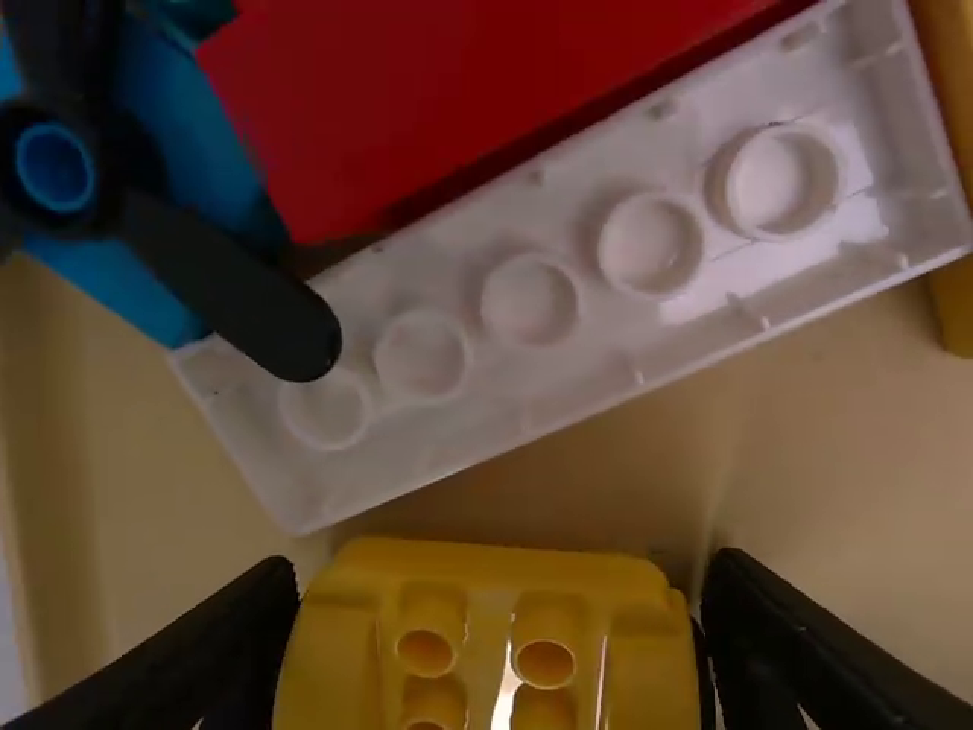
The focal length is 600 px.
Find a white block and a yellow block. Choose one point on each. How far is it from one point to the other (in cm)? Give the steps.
White block: pixel (563, 291), depth ≈ 7.4 cm
Yellow block: pixel (485, 656), depth ≈ 8.1 cm
Gap in the image plane ≈ 5.0 cm
Depth gap = 8.1 - 7.4 = 0.7 cm
Distance = √(gap in the image plane² + depth gap²) = √(5.0² + 0.7²) = 5.0 cm
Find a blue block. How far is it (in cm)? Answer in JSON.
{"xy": [183, 122], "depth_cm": 6.6}
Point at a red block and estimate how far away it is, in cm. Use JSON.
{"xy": [456, 90], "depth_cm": 5.1}
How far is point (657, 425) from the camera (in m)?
0.09
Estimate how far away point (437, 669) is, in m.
0.08
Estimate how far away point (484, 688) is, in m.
0.08
